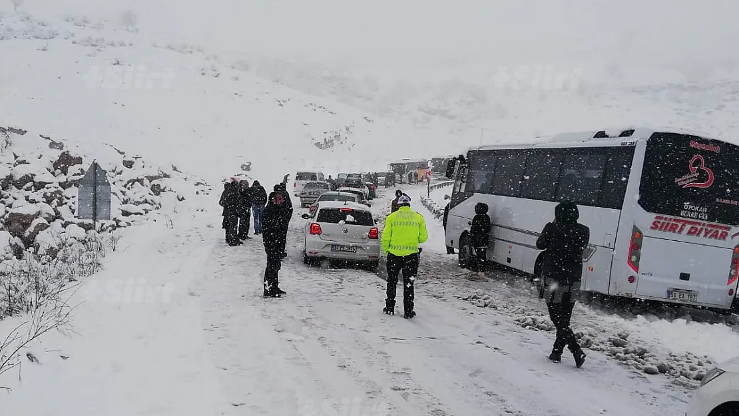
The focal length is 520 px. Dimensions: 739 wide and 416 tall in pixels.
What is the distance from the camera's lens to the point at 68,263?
1151cm

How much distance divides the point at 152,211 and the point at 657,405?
725 inches

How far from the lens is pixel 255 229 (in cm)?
1736

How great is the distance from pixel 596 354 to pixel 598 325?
166 cm

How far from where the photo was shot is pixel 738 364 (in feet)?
12.6

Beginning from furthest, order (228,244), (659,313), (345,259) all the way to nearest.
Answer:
(228,244)
(345,259)
(659,313)

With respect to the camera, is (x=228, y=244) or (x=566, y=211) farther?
(x=228, y=244)

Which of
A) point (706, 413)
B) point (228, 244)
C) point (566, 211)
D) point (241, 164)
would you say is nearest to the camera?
point (706, 413)

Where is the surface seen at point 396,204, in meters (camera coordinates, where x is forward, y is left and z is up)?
(9.26, -0.48, 0.06)

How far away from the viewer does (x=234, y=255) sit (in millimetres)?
13602

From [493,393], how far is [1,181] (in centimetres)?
1619

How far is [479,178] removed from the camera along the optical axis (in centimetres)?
1410

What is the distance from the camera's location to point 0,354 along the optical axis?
5684 mm

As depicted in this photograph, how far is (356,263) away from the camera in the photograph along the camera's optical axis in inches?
539

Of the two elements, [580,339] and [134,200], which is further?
[134,200]

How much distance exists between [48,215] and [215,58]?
5660 cm

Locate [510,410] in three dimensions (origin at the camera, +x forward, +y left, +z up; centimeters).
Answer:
(509, -138, -198)

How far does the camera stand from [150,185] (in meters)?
21.6

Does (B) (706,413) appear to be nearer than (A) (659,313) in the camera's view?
Yes

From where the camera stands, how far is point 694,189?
29.8ft

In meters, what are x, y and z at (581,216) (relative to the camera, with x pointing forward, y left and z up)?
(10.04, -4.09, -0.17)

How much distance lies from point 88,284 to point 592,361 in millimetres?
8663

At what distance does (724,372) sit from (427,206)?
26.8 meters
